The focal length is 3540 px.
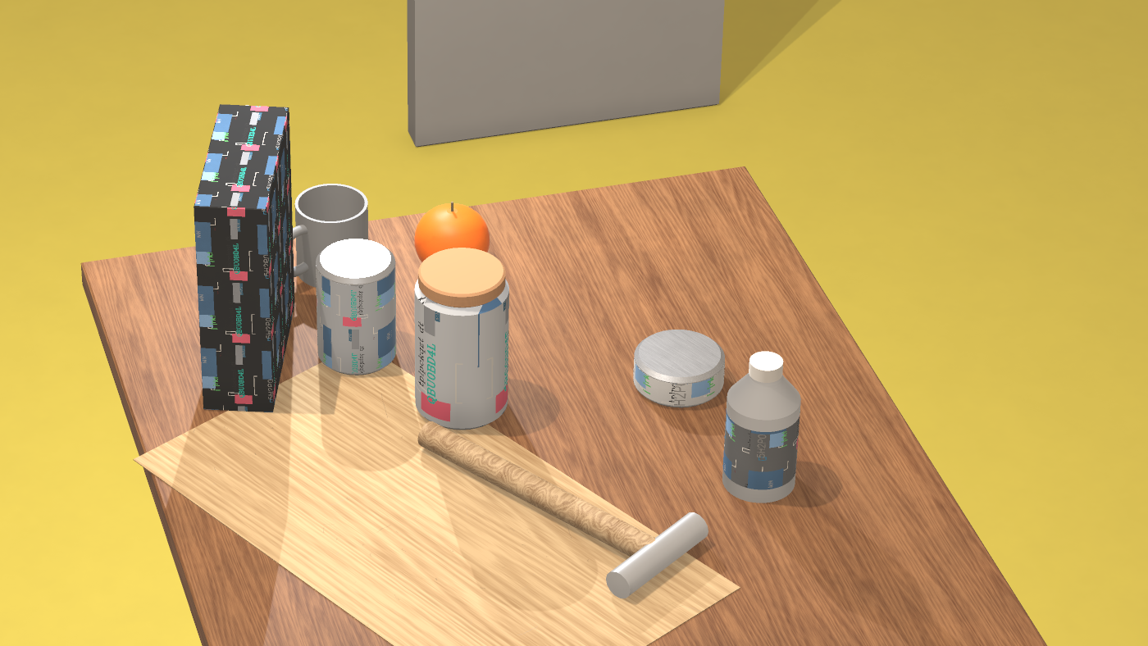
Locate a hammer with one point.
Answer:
(574, 511)

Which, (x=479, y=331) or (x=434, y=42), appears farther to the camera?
(x=434, y=42)

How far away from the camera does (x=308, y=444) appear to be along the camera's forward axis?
322.9cm

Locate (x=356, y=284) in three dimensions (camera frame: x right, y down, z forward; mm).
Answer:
(-200, -36, 3255)

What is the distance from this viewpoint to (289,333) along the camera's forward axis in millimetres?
3371

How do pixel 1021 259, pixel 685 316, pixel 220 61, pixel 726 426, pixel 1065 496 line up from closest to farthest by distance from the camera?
pixel 726 426, pixel 685 316, pixel 1065 496, pixel 1021 259, pixel 220 61

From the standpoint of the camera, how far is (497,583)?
3071 mm

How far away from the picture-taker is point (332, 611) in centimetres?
303.6

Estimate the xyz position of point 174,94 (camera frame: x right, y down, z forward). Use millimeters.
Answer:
(-562, -321, 4979)

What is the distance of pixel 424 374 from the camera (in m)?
3.229

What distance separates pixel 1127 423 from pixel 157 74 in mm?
1505

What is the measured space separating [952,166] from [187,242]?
1.055 metres

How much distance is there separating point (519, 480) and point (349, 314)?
0.249 m

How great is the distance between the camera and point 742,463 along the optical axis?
3.154 meters

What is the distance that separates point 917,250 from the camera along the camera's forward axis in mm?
4694

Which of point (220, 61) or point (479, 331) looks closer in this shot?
point (479, 331)

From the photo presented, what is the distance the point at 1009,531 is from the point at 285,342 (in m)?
1.187

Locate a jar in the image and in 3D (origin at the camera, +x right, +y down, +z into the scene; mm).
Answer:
[462,338], at (-101, 14, 3187)

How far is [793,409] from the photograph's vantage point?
313.1cm
